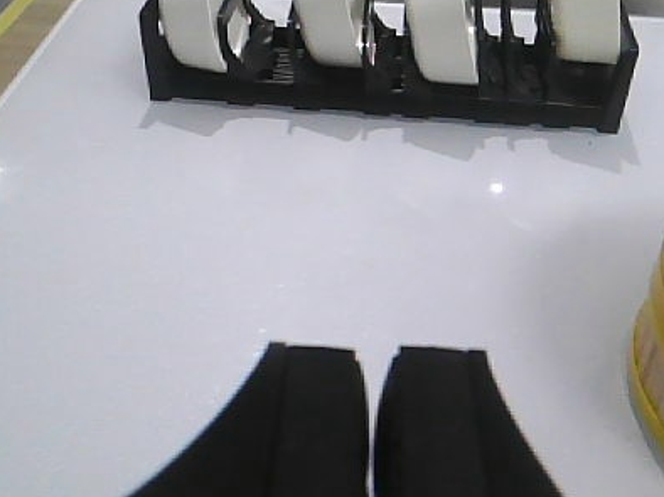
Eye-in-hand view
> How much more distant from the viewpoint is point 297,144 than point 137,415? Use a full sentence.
Behind point 137,415, at a greater camera distance, sits point 297,144, by 201 millimeters.
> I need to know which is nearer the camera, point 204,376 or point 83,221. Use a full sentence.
Between point 204,376 and point 83,221, the lens is nearest to point 204,376.
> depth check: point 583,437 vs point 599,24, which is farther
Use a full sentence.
In terms of distance to the camera, between point 583,437 and point 599,24 the larger belongs to point 599,24.
